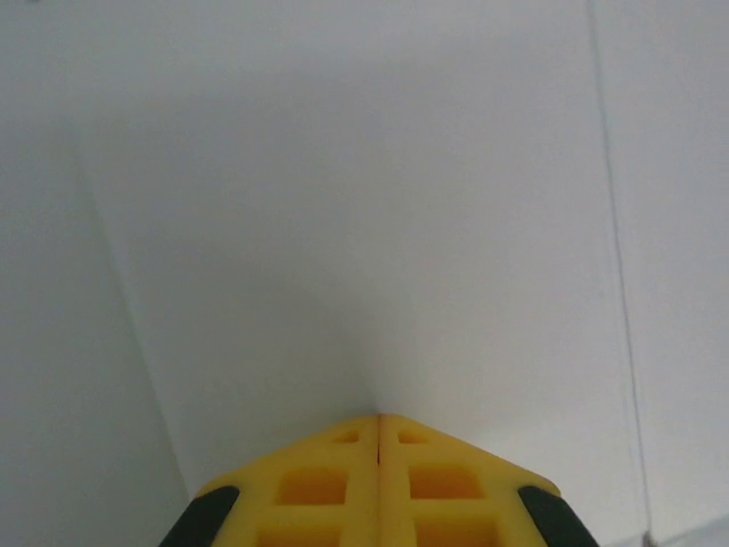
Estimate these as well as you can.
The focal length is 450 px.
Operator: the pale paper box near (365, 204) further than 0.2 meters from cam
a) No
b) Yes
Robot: a
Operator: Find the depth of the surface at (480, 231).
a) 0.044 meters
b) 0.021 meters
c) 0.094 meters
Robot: c
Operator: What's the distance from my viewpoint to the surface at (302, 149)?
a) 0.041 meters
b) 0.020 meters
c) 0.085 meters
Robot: c
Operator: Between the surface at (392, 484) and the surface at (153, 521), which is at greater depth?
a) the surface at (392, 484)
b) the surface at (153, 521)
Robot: b
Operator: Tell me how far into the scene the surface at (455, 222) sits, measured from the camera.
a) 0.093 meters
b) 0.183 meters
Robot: a
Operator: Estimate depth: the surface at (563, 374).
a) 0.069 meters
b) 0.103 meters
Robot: b
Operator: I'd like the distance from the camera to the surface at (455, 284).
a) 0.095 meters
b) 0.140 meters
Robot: a
